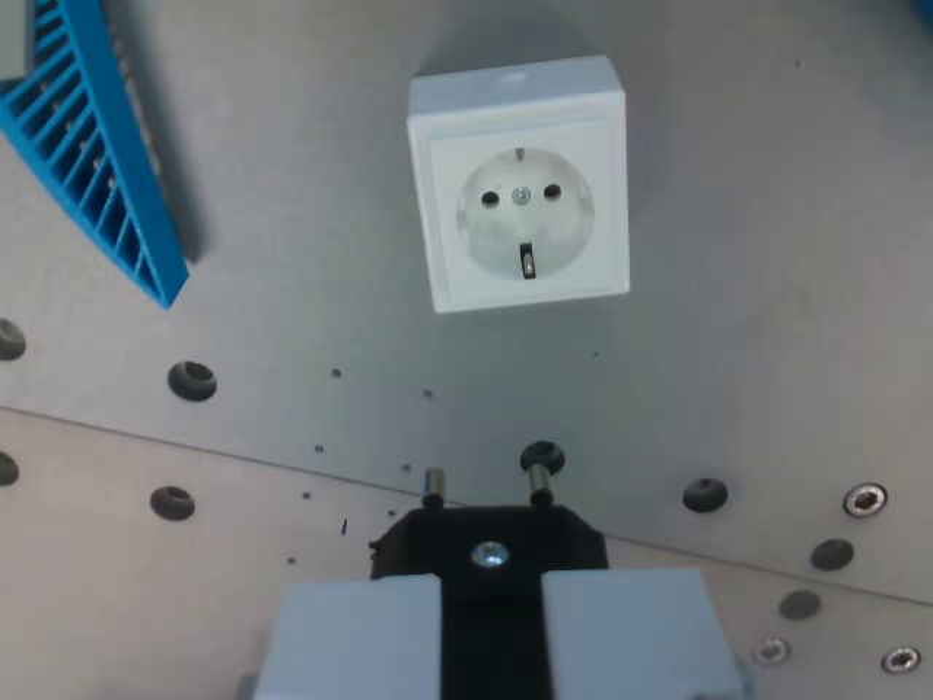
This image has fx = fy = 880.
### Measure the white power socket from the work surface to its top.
51 millimetres

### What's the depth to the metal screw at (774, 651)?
412 millimetres

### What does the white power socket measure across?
59 millimetres

